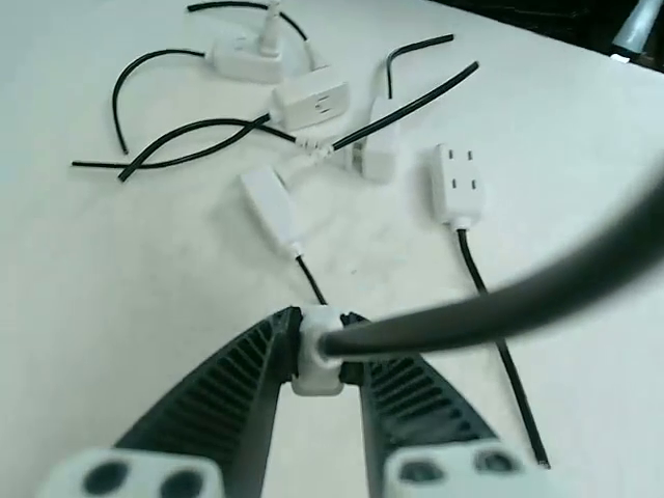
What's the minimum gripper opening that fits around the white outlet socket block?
2.9cm.
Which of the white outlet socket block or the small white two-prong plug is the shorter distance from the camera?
The small white two-prong plug.
